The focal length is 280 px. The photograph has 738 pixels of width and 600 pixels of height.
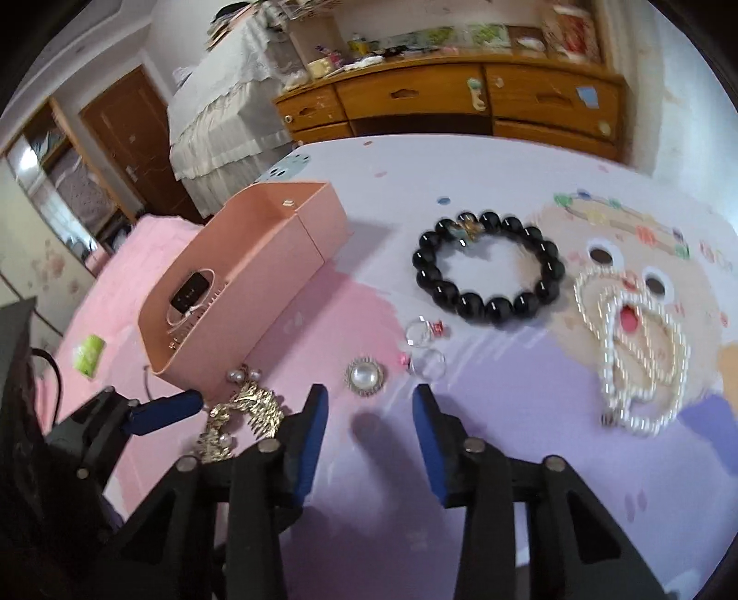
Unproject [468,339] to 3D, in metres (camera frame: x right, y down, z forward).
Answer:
(0.051, 0.011, 0.140)

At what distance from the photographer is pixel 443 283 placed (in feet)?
0.485

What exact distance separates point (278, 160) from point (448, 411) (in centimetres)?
133.5

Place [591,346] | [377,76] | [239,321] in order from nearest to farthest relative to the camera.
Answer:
[591,346], [239,321], [377,76]

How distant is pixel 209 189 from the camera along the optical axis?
1.542m

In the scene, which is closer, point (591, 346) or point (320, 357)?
point (591, 346)

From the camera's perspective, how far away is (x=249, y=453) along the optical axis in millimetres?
72

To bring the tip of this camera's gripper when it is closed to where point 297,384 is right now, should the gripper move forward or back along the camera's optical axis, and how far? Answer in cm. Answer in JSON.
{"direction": "forward", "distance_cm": 2.8}

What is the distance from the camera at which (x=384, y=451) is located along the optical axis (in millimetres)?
122

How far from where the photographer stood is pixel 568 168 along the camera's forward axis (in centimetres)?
19.2

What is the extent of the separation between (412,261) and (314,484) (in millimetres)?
139

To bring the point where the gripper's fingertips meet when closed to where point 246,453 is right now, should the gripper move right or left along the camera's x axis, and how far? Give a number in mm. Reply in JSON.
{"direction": "left", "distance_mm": 38}

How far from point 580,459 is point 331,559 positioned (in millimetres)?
123

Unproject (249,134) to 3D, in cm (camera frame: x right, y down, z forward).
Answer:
(-52.7, -80.2, 95.9)

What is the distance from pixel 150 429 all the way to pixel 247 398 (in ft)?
0.228

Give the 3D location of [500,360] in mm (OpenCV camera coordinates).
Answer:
(64, 21, 128)

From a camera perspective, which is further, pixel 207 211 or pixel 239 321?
pixel 207 211

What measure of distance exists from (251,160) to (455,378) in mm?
1419

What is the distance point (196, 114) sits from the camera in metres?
1.121

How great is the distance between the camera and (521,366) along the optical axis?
0.400 feet

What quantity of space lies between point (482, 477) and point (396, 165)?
291 millimetres

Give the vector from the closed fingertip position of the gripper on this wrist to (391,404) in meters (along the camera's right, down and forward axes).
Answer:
(0.009, 0.006, 0.005)

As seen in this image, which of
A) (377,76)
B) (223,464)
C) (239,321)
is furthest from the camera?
(377,76)

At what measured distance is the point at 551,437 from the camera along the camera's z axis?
0.098m

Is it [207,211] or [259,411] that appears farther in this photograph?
[207,211]

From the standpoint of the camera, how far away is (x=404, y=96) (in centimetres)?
62.0

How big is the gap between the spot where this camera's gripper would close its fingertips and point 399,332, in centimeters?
4.2
